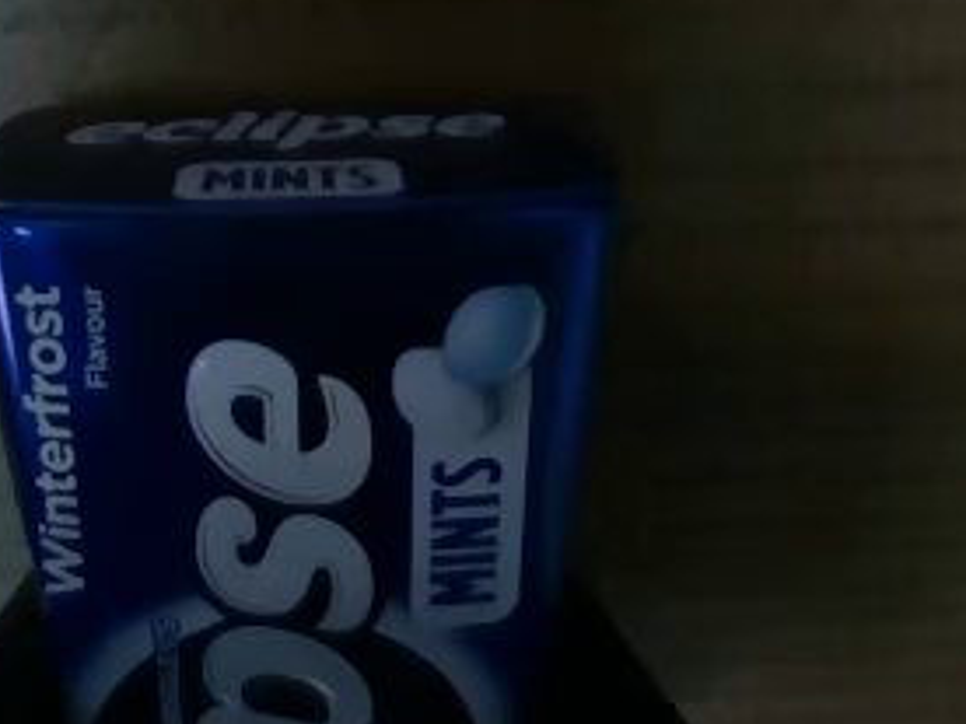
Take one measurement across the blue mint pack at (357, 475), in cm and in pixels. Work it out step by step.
True span ≈ 3.7 cm
Opposite edges: (15, 475), (575, 475)
Apparent span = 575 - 15 = 560 px
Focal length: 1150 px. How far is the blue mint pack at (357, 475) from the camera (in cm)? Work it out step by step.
Distance = focal length × true span / apparent span = 1150 × 3.7 / 560 = 7.6 cm
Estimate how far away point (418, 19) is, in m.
0.086
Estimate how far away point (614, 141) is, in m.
0.089
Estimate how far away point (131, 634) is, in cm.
7.7
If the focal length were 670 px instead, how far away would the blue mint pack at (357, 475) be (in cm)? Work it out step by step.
Distance = focal length × true span / apparent span = 670 × 3.7 / 560 = 4.4 cm
